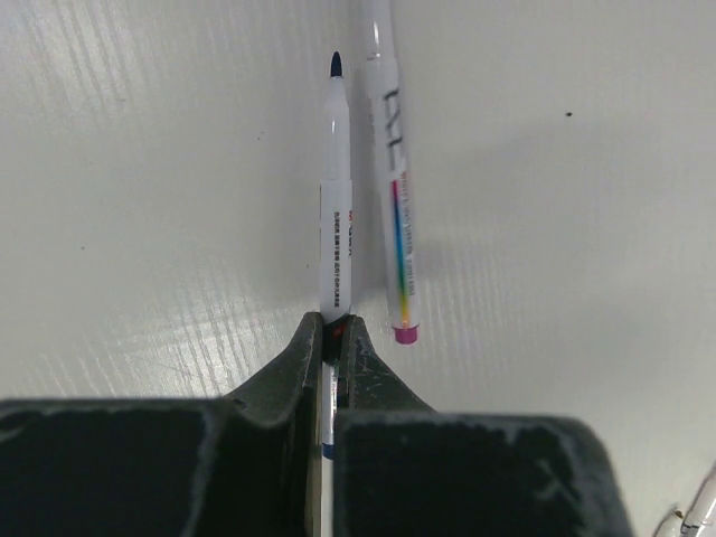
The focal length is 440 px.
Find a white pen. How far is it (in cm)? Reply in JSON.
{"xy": [382, 67], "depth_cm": 14.2}
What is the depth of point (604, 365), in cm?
19.3
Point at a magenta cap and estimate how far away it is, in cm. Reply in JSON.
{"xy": [406, 336], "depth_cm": 16.8}
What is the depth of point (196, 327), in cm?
16.4
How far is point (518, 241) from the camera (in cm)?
16.9
